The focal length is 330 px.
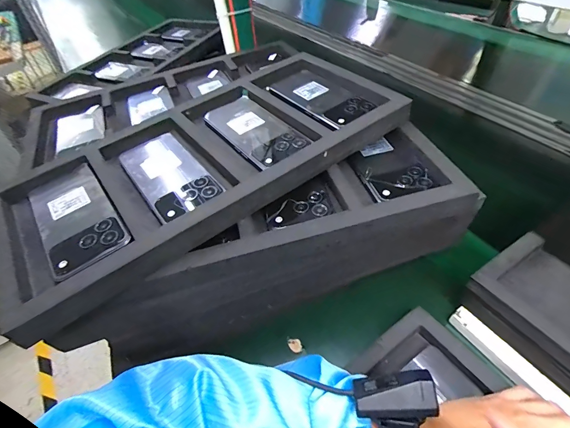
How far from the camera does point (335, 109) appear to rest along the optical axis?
0.439m

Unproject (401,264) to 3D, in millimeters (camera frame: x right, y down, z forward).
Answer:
(166, 72, 485)

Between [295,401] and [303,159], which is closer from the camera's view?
[295,401]

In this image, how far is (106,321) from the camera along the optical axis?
33.9 centimetres

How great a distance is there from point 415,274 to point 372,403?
226 mm

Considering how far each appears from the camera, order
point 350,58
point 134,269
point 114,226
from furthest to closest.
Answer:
1. point 350,58
2. point 114,226
3. point 134,269

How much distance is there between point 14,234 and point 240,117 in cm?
29.3

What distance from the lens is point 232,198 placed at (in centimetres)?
33.3

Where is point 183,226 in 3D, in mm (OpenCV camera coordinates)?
(-96, 12, 314)

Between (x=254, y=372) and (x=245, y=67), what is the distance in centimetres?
55.6

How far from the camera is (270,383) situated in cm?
32.4

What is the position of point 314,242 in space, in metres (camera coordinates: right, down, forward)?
(0.030, 0.029, 0.338)

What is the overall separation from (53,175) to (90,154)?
0.180ft

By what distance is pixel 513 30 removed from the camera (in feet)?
3.612

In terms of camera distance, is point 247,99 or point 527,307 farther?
point 247,99

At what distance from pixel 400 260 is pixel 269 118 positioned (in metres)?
0.264

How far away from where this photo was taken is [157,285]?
327 mm

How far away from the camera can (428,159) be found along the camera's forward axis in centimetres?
39.4

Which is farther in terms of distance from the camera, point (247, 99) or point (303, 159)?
point (247, 99)

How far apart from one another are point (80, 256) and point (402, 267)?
1.326 feet

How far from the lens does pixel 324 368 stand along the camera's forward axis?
34.1 cm

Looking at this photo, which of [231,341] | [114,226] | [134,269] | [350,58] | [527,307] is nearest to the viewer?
[134,269]

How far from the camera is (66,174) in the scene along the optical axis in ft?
1.380
